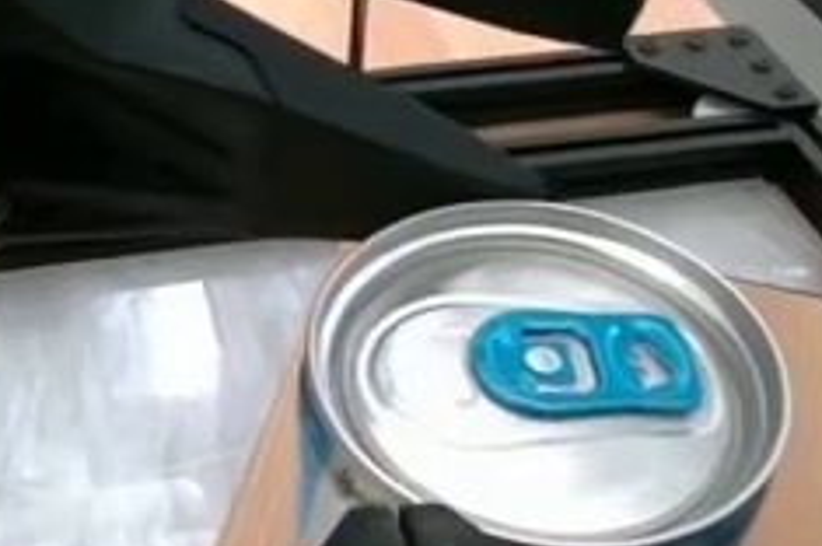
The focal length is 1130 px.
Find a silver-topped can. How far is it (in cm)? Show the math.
Location: (547, 390)
Opposite edges: (308, 324), (768, 481)
Apparent size = √((768 - 308)² + (481 - 324)²) = 486 px
Actual size ≈ 5.0 cm
Depth = focal length × actual size / apparent size = 1130 × 5.0 / 486 = 11.6 cm
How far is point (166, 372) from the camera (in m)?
0.359
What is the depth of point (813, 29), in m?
2.073
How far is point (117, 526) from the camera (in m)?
0.318
